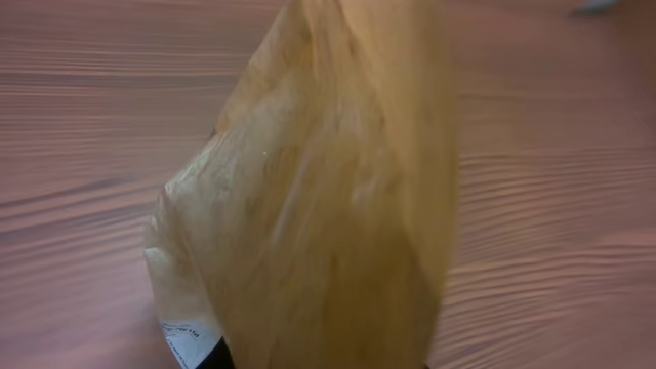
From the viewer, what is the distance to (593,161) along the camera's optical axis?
0.443m

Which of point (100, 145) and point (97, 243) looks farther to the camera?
point (100, 145)

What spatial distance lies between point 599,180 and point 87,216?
57.2cm

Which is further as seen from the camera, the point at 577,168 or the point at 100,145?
the point at 577,168

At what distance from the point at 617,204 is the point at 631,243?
0.166 feet

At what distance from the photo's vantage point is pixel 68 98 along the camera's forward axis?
0.273 meters

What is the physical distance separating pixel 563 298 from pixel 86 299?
0.448m

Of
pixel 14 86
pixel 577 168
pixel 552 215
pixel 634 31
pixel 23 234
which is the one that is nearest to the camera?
pixel 23 234

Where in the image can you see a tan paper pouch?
[328, 206]

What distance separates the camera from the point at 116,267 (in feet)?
0.808

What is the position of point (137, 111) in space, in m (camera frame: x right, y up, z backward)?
(-0.163, 0.063, -0.287)

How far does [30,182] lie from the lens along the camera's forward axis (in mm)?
247

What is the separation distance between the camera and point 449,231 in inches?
13.21

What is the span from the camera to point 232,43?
33.7 cm

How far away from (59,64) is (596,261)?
59.0 cm

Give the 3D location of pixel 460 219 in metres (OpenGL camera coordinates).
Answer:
(0.144, -0.039, -0.353)

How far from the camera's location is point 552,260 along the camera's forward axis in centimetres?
37.1

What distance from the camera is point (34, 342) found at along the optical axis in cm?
21.9
